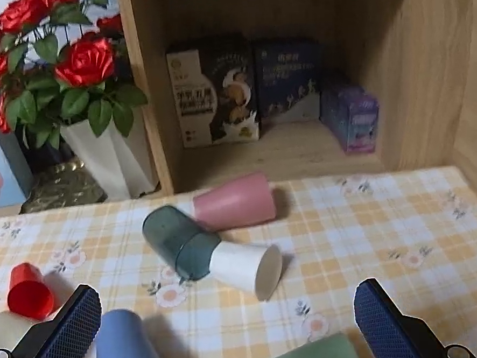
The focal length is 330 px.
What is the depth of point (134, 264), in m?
0.445
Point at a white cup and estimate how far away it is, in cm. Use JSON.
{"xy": [249, 269], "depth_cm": 34.6}
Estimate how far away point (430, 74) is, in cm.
44.4
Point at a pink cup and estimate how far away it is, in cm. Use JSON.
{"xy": [236, 199], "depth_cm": 44.8}
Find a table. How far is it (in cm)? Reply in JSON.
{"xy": [419, 229], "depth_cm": 42.9}
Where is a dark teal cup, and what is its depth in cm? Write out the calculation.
Position in the image: (179, 242)
Edge pixels: (166, 263), (193, 220)
Size in pixels = sqrt((193 - 166)**2 + (263 - 220)**2) = 51 px
Physical size ~ 6.3 cm
Distance from the camera = focal length * physical size / size in pixels = 330 * 6.3 / 51 = 40.8 cm
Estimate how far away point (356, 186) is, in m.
0.527
